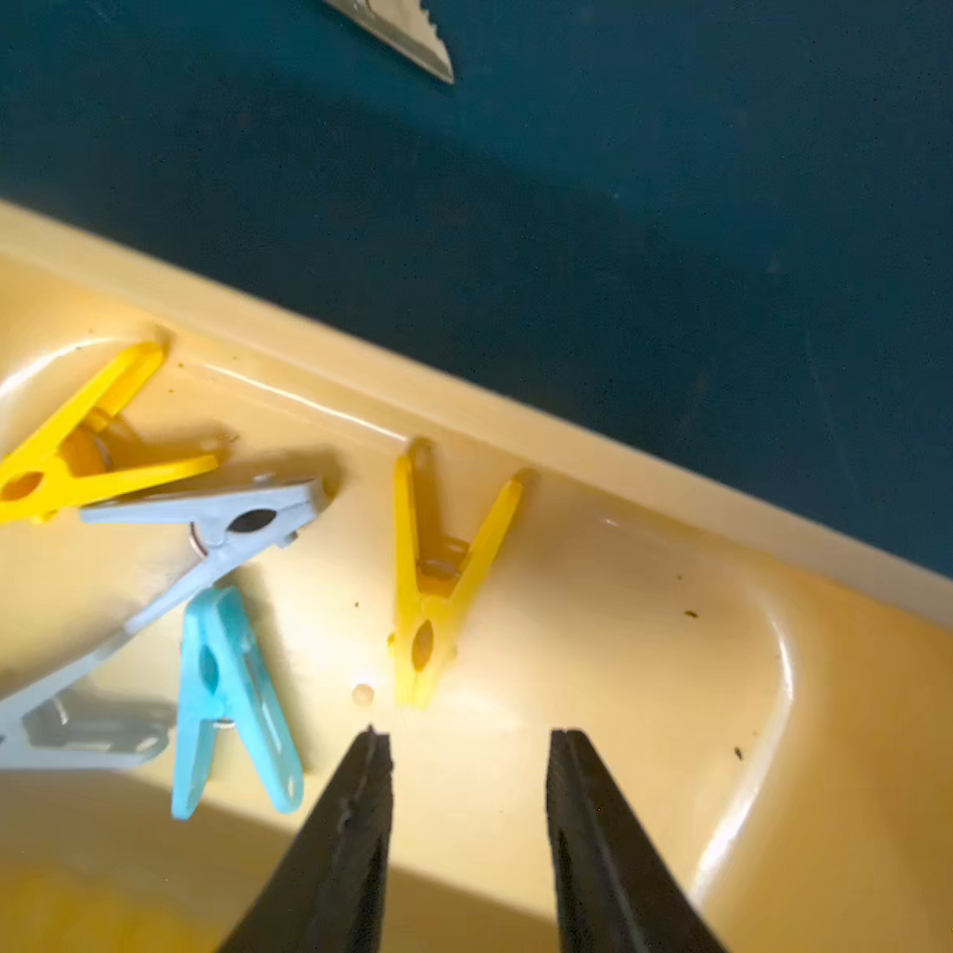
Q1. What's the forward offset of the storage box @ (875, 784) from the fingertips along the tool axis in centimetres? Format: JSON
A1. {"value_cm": 1.9}

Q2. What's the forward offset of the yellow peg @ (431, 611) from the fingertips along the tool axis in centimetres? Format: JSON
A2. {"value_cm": 4.0}

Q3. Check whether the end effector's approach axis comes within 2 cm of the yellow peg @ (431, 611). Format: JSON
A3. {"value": true}

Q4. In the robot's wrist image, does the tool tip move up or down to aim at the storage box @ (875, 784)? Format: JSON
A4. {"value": "down"}

